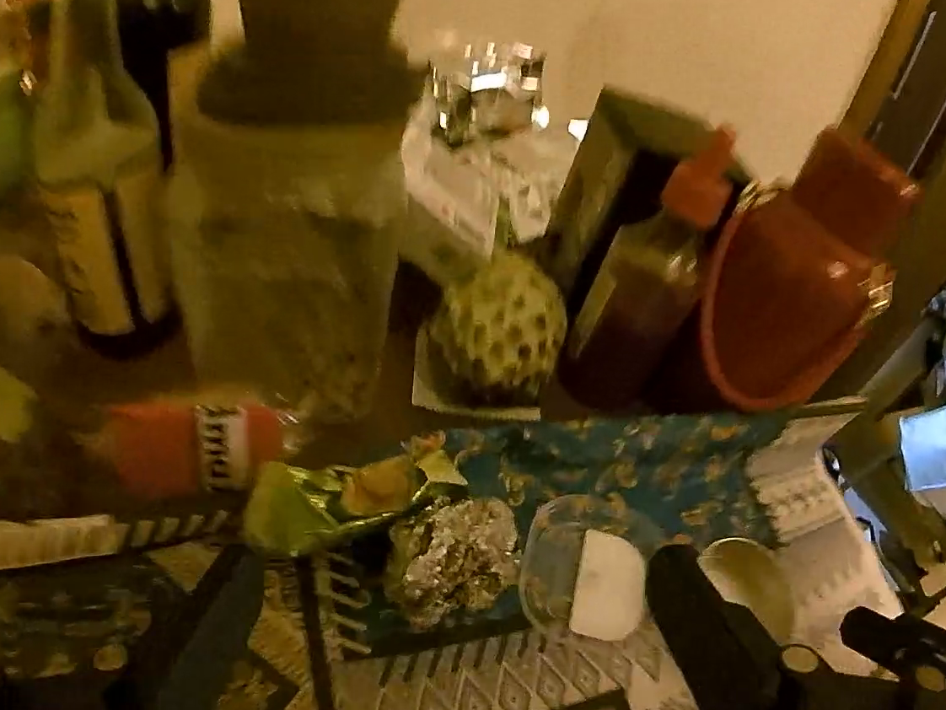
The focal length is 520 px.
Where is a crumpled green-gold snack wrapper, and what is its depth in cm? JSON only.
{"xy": [352, 504], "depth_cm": 18.5}
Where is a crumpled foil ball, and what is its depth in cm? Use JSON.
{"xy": [454, 563], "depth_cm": 18.0}
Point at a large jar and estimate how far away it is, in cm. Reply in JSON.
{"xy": [293, 272], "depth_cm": 17.8}
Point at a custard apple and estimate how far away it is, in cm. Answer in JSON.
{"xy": [504, 331], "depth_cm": 24.2}
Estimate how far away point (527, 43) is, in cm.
35.6
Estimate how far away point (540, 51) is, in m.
0.364
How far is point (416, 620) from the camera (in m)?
0.190
